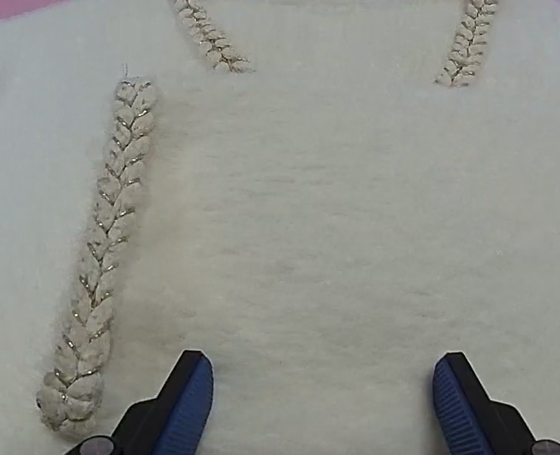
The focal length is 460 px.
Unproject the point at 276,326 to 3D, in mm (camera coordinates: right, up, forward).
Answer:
(-1, -27, 122)

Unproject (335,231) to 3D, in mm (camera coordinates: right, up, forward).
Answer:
(17, -1, 139)

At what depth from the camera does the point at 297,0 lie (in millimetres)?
225

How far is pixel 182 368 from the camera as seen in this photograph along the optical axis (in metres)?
0.103

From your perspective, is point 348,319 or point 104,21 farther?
point 104,21

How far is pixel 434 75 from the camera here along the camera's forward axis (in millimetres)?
192

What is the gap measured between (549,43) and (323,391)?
21.8 centimetres

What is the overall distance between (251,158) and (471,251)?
8.1cm

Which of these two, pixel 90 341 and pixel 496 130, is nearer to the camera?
pixel 90 341

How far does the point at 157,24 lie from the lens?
20.5cm

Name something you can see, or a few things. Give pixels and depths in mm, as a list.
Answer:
- white sweater (357, 220): 142 mm

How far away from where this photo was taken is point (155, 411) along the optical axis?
0.087 meters

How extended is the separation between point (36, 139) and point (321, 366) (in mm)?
141

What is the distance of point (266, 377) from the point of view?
11.5 centimetres

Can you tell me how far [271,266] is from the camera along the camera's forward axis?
132mm

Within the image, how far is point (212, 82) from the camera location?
0.588ft

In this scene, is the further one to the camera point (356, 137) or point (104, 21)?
point (104, 21)

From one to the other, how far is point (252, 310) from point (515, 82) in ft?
0.549
